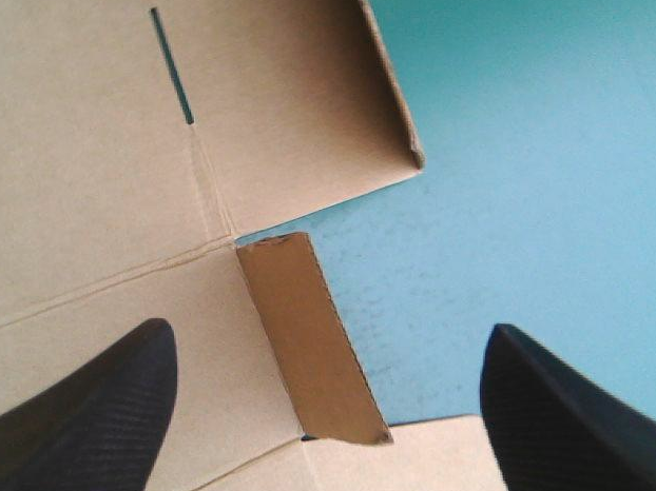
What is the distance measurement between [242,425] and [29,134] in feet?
0.56

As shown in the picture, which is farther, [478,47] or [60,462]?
[478,47]

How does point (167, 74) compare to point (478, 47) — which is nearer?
point (167, 74)

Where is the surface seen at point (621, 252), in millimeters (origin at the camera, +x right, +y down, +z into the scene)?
(182, 4, 327)

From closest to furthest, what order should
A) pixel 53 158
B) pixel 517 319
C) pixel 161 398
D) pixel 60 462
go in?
pixel 60 462 → pixel 161 398 → pixel 53 158 → pixel 517 319

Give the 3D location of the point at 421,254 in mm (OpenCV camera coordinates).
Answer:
(52, 5, 293)

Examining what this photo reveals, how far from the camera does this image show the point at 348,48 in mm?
295

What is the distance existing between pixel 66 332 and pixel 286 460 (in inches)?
4.76

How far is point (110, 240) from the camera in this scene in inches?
9.81

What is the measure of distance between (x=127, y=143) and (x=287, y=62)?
9.6 centimetres

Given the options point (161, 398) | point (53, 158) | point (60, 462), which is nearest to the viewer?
point (60, 462)

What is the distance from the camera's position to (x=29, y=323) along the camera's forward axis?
0.24m

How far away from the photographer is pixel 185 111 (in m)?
0.27

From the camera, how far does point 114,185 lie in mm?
252

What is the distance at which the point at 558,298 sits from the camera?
313 mm

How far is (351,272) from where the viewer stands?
0.28 m

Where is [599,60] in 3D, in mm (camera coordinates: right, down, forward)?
(178, -121, 340)

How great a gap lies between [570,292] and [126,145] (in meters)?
0.26

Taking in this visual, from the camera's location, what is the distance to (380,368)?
0.28 metres

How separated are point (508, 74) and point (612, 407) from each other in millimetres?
276

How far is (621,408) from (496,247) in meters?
0.23

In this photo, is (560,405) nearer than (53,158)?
Yes

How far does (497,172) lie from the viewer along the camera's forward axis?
31.1 centimetres
